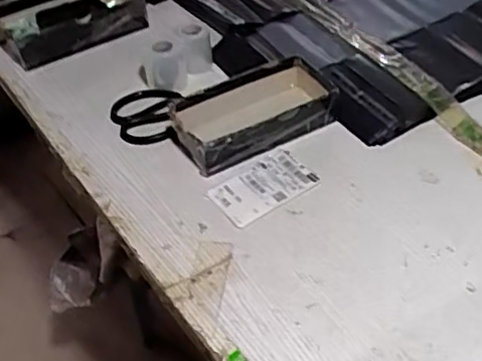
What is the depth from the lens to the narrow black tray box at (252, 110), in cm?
85.5
